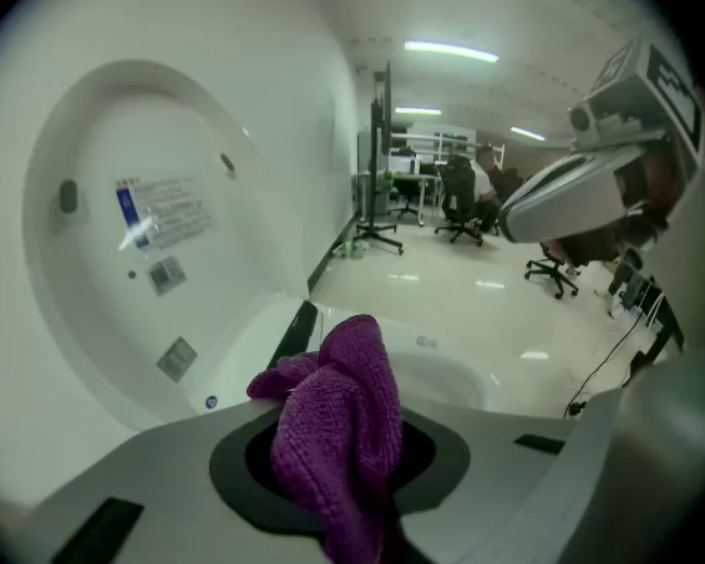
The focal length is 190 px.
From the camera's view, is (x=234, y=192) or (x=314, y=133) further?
(x=314, y=133)

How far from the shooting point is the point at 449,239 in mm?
2305

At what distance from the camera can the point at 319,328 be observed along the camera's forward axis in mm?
413

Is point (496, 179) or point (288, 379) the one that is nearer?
point (288, 379)

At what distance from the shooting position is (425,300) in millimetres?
1316

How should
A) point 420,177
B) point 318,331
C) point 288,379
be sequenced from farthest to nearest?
1. point 420,177
2. point 318,331
3. point 288,379

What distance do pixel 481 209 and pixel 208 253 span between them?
8.582 feet

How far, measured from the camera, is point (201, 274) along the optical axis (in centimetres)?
23.0

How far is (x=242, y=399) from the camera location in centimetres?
22.3

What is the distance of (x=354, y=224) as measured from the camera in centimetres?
264.5

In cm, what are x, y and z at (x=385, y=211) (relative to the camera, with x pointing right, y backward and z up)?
(56.4, -309.8, 120.7)

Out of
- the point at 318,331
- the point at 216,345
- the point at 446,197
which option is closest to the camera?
the point at 216,345

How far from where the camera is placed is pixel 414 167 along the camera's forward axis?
97.43 inches

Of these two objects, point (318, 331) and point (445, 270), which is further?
point (445, 270)

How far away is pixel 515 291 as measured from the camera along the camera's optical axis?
4.672 ft

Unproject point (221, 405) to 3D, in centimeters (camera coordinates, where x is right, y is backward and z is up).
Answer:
(-19.5, -20.9, -18.3)

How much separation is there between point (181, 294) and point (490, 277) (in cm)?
210.0

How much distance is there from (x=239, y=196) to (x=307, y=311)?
0.28m

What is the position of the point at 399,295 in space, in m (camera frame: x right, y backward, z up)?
(0.343, -1.360, -0.098)

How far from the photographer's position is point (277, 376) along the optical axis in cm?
9.0

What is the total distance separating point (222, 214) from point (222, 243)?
52 mm

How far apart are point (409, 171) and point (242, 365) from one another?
9.961 ft

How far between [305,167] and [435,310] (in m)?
1.27
